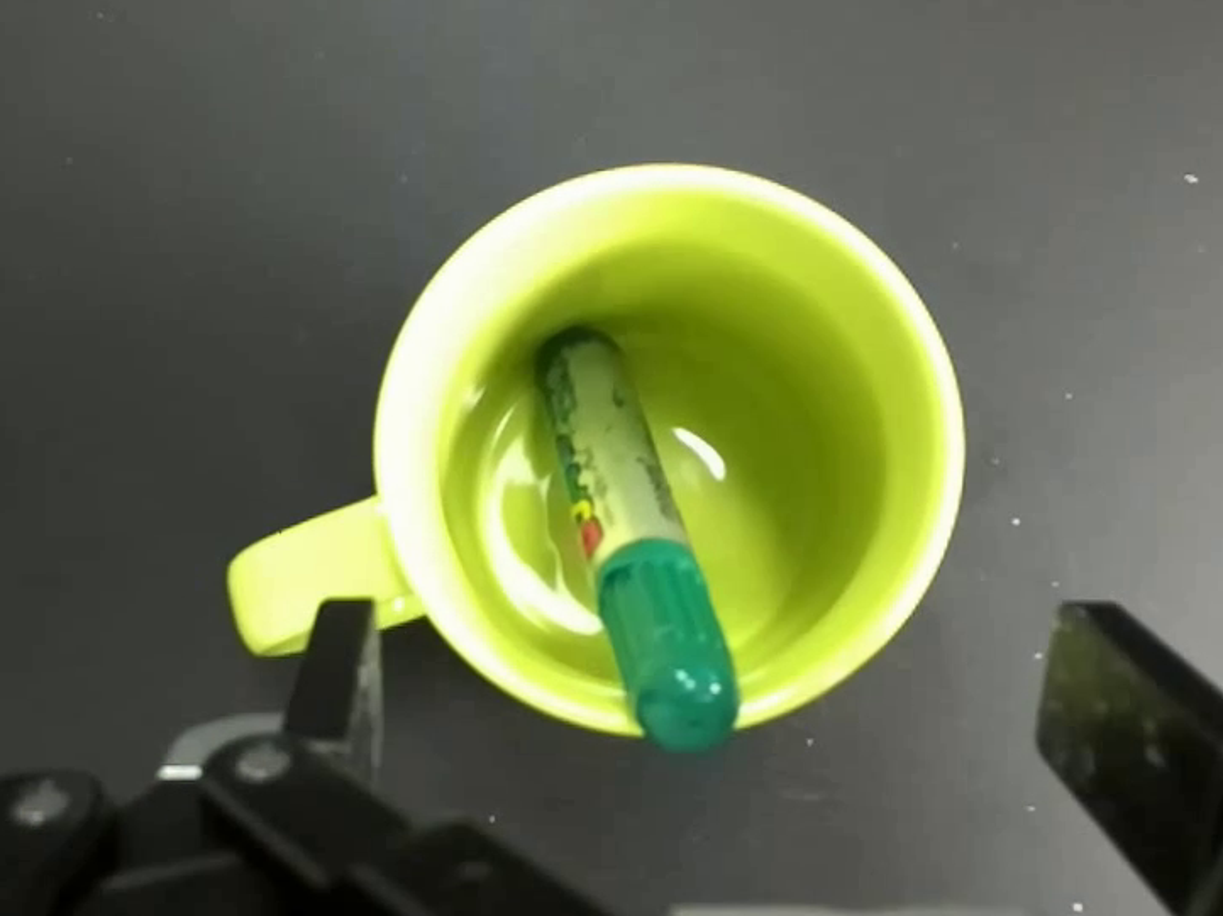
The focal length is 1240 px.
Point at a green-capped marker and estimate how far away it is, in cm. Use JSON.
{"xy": [656, 603], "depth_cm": 17.7}
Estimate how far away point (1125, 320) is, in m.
0.272
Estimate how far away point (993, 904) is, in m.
0.265
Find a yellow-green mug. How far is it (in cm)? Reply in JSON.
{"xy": [761, 312], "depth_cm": 21.8}
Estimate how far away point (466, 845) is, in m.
0.095
